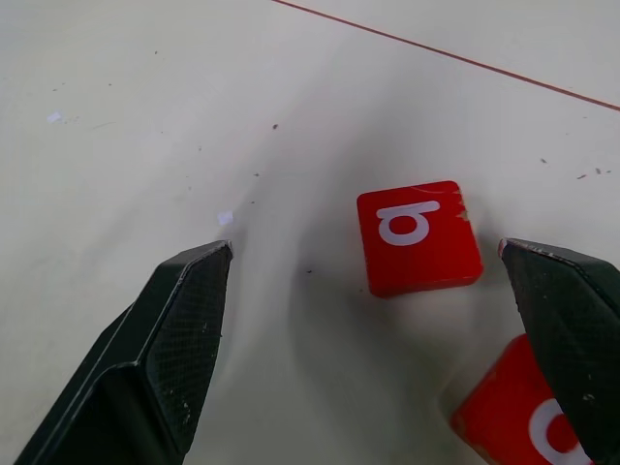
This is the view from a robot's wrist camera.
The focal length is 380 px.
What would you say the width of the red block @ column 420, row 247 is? 0.030 metres
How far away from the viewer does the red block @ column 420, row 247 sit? 0.105 metres
